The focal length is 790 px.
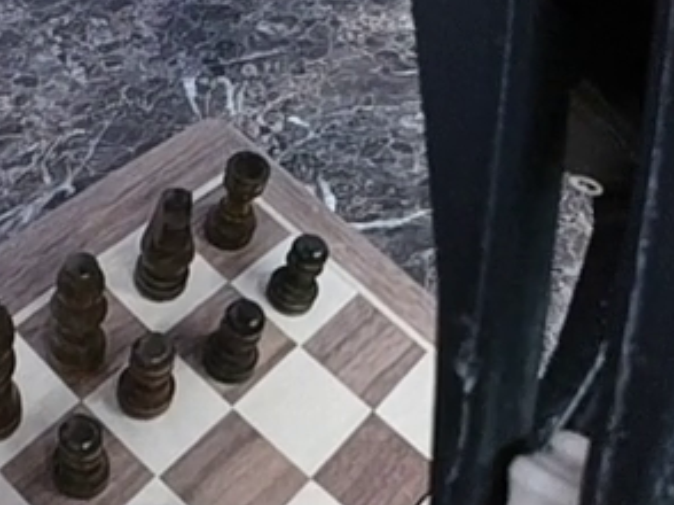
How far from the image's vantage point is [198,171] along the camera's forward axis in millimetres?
267

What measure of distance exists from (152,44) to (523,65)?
289 mm

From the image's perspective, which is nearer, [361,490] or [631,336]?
[631,336]

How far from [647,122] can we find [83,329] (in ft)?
0.52

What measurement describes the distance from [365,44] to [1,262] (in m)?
0.23

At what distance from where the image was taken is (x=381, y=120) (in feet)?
1.17

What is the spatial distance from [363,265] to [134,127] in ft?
0.38

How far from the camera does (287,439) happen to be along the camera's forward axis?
8.59 inches

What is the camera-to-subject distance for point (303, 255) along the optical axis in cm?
22.7

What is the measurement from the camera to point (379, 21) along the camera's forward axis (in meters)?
0.41

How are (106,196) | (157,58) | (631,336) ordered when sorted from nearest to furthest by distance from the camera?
1. (631,336)
2. (106,196)
3. (157,58)

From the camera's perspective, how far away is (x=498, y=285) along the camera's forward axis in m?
0.09

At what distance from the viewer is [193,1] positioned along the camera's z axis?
374mm

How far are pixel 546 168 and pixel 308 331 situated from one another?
0.16m

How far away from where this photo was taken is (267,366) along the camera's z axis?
230 mm

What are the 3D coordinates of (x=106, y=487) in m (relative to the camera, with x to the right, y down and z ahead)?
(-0.061, 0.060, 0.193)

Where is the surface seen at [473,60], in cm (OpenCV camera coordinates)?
(1.6, -2.2, 8.9)

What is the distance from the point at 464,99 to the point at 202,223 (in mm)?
175

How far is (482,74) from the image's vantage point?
88 millimetres

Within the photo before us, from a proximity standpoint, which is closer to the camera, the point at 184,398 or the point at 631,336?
the point at 631,336

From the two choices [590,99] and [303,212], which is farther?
[303,212]

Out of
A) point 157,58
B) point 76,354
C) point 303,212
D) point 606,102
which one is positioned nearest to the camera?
point 606,102

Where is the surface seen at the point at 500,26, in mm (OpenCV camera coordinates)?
(18, -26, 86)
